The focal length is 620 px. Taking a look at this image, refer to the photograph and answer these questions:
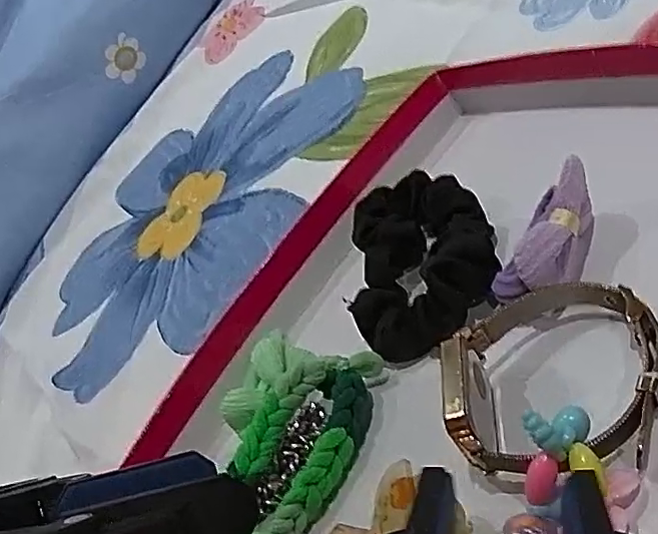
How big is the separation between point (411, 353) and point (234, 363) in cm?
9.0

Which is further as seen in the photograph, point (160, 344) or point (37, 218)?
point (37, 218)

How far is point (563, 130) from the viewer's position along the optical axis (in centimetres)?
23.7

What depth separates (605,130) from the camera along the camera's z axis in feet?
0.721

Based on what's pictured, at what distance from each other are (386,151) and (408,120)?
0.067ft

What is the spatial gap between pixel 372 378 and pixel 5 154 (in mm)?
529

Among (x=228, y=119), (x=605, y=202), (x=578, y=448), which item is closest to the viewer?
(x=578, y=448)

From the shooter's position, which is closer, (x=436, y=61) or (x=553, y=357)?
(x=553, y=357)

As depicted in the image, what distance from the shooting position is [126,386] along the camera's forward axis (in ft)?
1.037

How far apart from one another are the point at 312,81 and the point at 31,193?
1.131 ft

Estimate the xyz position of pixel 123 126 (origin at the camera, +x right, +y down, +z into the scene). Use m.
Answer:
(-0.218, -0.144, 0.606)

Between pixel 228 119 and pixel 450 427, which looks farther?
pixel 228 119

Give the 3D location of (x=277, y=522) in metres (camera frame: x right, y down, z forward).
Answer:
(-0.019, 0.080, 0.185)

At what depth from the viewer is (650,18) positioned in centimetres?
23.9

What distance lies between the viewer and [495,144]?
26.2 centimetres

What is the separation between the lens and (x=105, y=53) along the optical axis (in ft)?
1.933

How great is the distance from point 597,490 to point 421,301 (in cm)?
11.0

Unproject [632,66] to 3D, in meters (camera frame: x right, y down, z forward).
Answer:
(0.112, -0.081, 0.209)

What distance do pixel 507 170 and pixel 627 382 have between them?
0.395 ft

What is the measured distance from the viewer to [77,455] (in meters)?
0.302

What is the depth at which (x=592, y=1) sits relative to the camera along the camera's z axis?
0.284 m

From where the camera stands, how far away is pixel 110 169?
562mm

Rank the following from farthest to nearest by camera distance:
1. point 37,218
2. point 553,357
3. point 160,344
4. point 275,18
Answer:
point 37,218 → point 275,18 → point 160,344 → point 553,357
